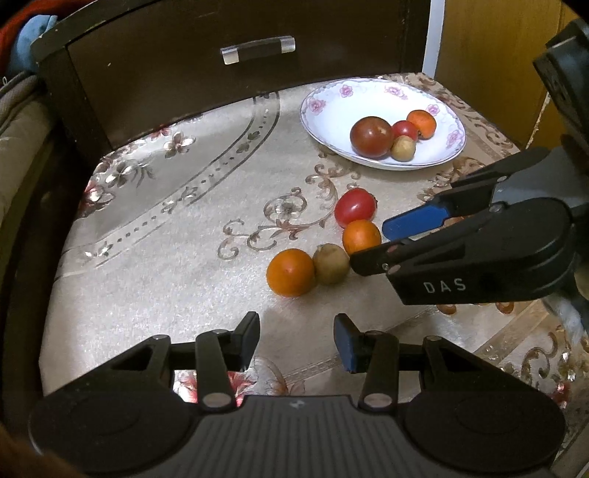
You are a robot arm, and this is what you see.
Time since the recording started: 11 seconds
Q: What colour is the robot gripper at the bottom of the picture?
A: Black
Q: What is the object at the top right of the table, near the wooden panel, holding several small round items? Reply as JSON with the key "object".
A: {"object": "plate"}
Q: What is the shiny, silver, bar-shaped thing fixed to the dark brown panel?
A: A handle
Q: The spot at pixel x=269, y=345 — depth? Tell me briefly.
A: Somewhere near 17.4 cm.
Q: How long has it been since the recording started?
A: It has been 11 seconds since the recording started.
Q: Depth comparison between the table near x=166, y=257 and the spot at pixel x=271, y=466: which is farther? Tell me briefly.
A: It would be the table near x=166, y=257.
